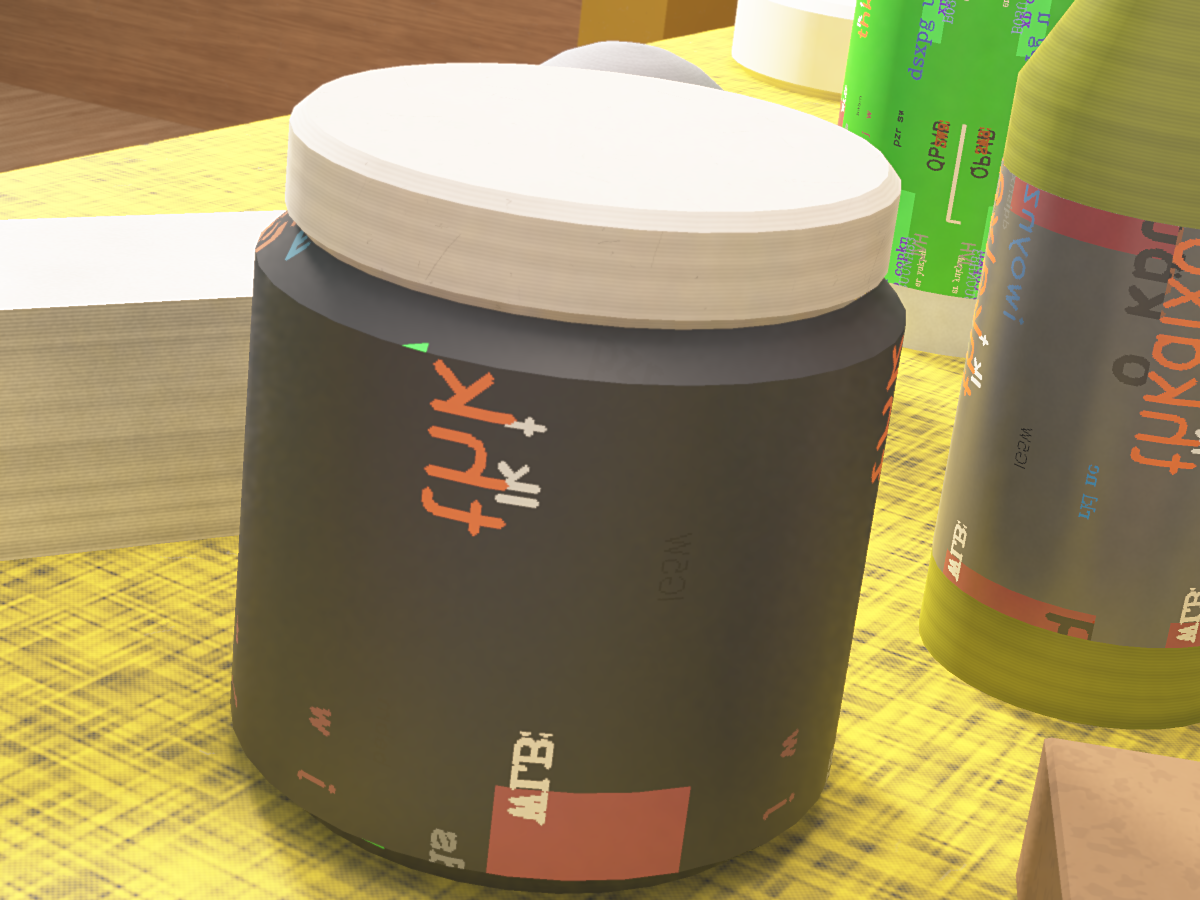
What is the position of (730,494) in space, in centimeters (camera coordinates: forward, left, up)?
(26.9, -1.6, -0.6)

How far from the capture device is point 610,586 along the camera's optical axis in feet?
0.88

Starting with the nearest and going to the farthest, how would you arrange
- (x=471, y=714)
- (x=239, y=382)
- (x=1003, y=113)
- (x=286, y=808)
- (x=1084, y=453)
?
(x=471, y=714) < (x=286, y=808) < (x=1084, y=453) < (x=239, y=382) < (x=1003, y=113)

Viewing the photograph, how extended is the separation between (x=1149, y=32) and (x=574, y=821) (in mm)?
146

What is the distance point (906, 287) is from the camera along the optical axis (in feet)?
1.73

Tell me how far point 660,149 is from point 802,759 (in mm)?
86

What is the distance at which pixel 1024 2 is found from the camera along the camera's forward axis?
499mm

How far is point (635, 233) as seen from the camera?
25.6cm

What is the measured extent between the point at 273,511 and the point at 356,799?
0.04m

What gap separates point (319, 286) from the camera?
0.898ft

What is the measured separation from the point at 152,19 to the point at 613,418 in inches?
162.75

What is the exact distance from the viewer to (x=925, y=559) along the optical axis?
1.351ft

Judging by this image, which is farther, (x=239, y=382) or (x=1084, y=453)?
(x=239, y=382)

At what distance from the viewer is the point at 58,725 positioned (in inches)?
12.56

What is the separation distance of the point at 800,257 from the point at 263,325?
0.07 metres

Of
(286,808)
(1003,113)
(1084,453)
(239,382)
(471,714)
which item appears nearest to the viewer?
(471,714)

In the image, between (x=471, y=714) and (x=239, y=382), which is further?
(x=239, y=382)

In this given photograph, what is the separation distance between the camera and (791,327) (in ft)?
0.89

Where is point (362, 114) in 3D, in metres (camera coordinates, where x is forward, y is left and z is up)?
(0.286, 0.031, 0.044)

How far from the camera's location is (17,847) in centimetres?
28.8

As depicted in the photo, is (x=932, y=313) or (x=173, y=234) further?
(x=932, y=313)

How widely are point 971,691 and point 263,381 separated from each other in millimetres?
139

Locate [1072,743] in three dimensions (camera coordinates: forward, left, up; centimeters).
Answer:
(29.8, -6.5, -4.0)
